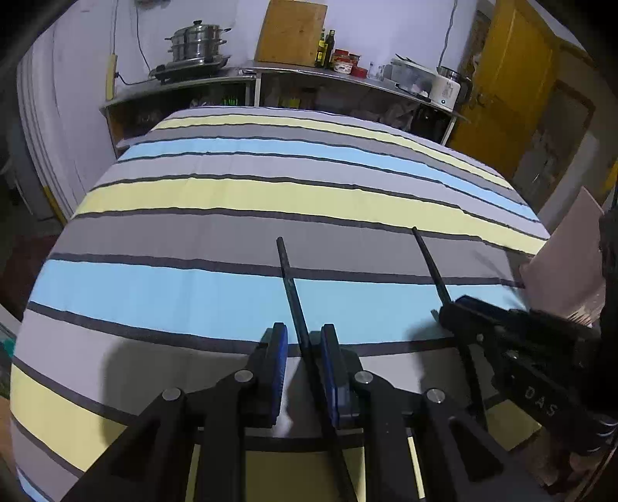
| depth of the spot at (x=193, y=150) | 23.2 centimetres |
| depth of the spot at (x=441, y=350) | 13.3 centimetres |
| depth of the spot at (x=378, y=217) | 19.8 centimetres |
| depth of the spot at (x=313, y=474) | 8.4 centimetres |
| depth of the spot at (x=323, y=460) | 9.0 centimetres |
| depth of the spot at (x=478, y=336) | 11.3 centimetres |
